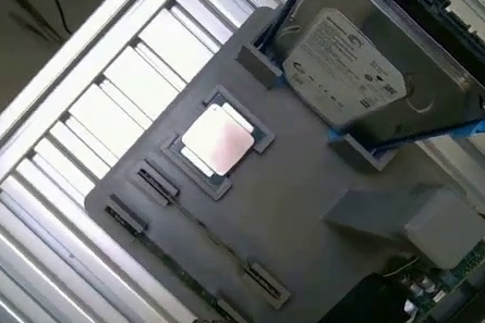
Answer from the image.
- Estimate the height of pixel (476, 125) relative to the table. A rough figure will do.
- 140 mm
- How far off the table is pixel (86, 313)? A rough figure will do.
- 0 mm
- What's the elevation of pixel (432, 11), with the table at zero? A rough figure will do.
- 158 mm
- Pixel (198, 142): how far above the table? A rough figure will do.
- 24 mm
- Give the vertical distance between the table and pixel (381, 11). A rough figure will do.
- 154 mm
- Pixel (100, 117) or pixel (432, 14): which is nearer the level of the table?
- pixel (100, 117)
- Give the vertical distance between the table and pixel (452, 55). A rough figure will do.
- 158 mm
